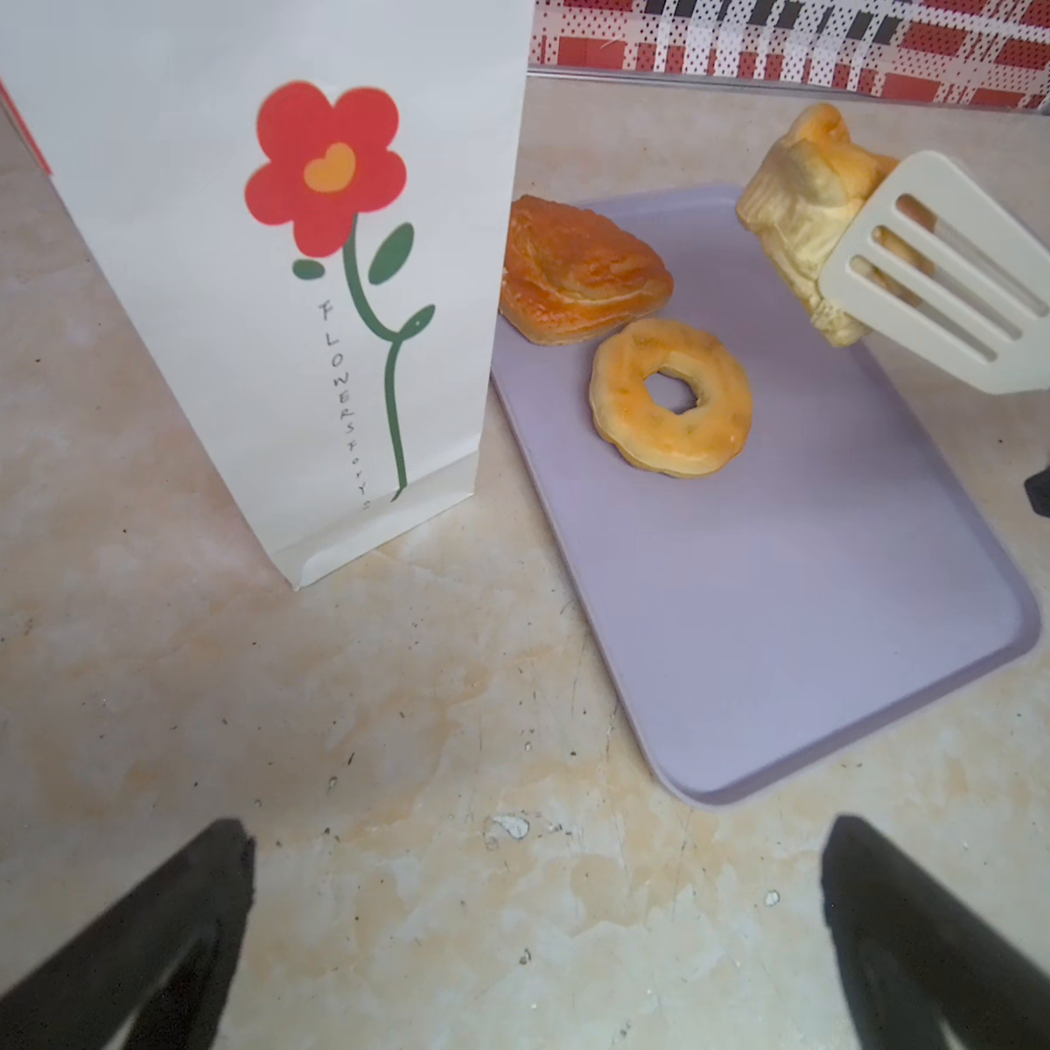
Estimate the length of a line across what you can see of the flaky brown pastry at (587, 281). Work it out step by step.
True span ≈ 7.9 cm
Edge pixels: (580, 342), (596, 213)
Apparent span = sqrt((596 - 580)^2 + (342 - 213)^2) = 130 px
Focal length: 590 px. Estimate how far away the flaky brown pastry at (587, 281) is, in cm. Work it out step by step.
Depth = focal length * true span / apparent span = 590 * 7.9 / 130 = 35.9 cm
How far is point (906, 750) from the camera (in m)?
0.315
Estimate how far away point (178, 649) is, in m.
0.279
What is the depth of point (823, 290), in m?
0.217
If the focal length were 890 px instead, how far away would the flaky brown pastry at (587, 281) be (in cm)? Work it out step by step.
Depth = focal length * true span / apparent span = 890 * 7.9 / 130 = 54.1 cm
